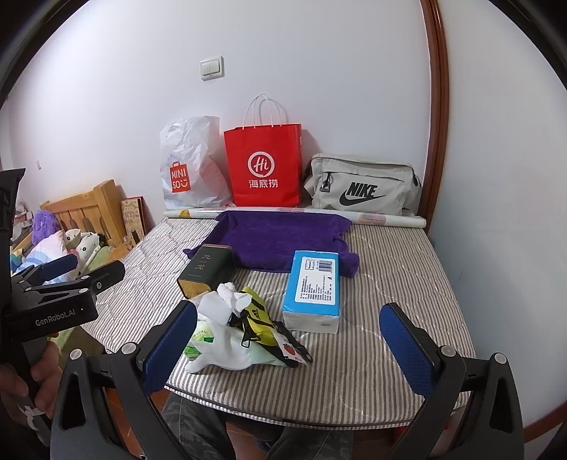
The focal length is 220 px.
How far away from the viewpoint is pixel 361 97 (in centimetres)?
59.0

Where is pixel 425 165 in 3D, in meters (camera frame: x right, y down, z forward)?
(0.526, -0.287, 0.681)

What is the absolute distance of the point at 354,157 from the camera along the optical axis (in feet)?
2.026

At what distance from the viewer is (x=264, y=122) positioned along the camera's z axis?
0.682 metres

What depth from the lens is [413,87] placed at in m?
0.528

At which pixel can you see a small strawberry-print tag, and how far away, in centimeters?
[292, 349], 29.2 centimeters

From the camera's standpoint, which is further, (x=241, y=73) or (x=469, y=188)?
(x=241, y=73)

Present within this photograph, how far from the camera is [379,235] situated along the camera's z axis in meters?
0.586

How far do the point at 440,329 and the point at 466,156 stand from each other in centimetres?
52.0

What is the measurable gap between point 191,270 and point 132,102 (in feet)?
2.855

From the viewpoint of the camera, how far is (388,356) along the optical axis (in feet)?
0.972

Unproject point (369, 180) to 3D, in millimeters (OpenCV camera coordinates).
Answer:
(244, -181, 609)

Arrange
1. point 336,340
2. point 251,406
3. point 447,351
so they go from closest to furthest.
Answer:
1. point 447,351
2. point 251,406
3. point 336,340

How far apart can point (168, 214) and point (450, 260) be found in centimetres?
100.9

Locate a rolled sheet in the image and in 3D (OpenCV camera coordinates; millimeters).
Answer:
(378, 219), at (269, -64, 610)

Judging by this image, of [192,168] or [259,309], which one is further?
[192,168]

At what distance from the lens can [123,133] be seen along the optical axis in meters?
0.717

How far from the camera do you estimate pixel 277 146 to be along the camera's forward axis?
61.3 centimetres

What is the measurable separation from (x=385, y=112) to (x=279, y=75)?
38.0 centimetres

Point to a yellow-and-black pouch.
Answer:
(257,315)
